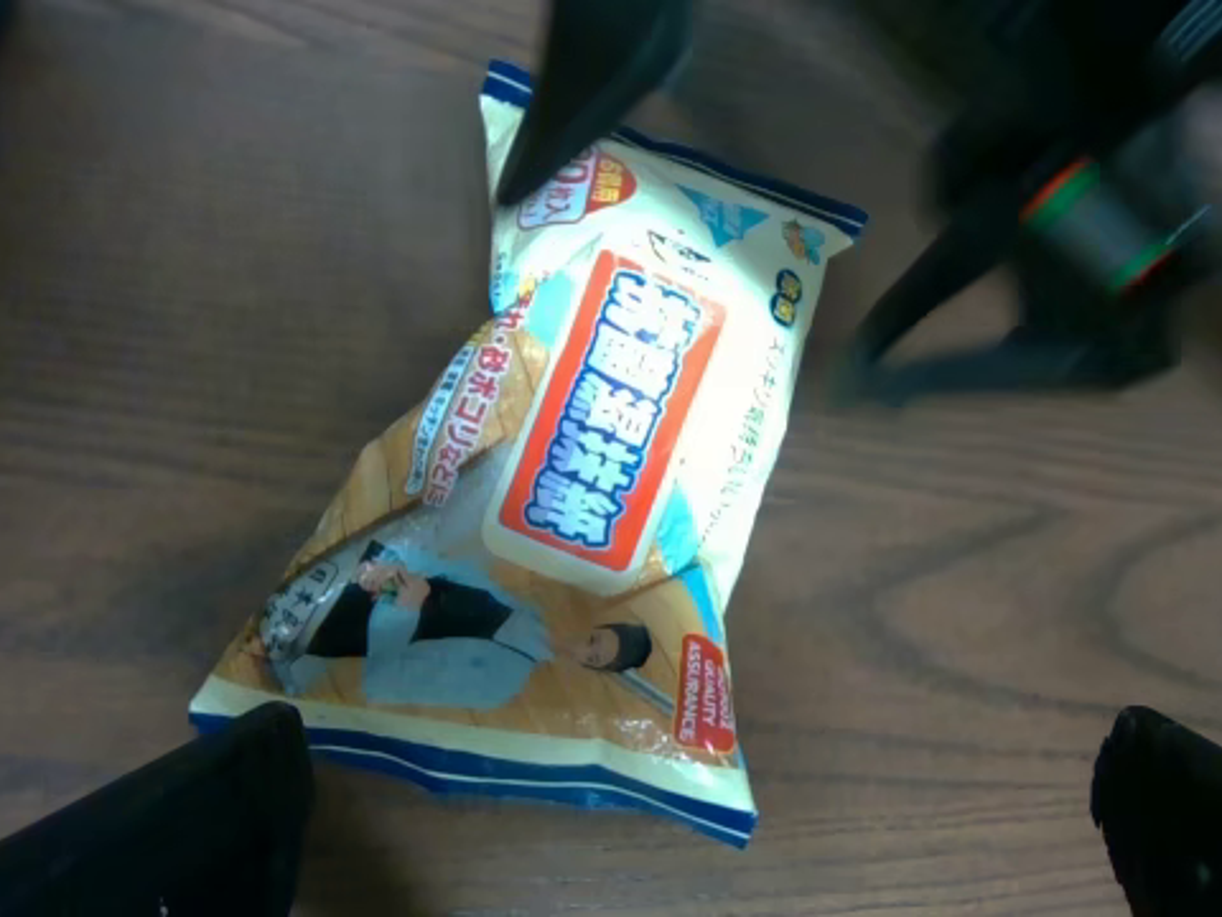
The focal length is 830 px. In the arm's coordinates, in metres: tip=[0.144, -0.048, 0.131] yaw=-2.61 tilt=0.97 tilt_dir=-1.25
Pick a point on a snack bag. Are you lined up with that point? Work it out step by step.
Snack bag: pixel (484, 635)
Going straight down, the gripper lands at: (536, 826)
Gap right in the image ≈ -0.021 m
Gap up in the image ≈ 0.041 m
Image right, in the arm's axes = (cos(yaw), sin(yaw)) = (cos(-2.61), sin(-2.61)) = (-0.862, -0.507)
Image up, in the arm's axes = (-sin(yaw), cos(yaw)) = (0.507, -0.862)
Move = gap right × image right + gap up × image up = -0.021 × (-0.862, -0.507) + 0.041 × (0.507, -0.862) = (0.039, -0.025) m
New position = tip + move = (0.144, -0.048) + (0.039, -0.025) = (0.183, -0.073) m
Length of the move = √(0.039² + (-0.025)²) = 0.046 m
Lined up (within 0.02 m)? 0.046 ≥ 0.02, so no
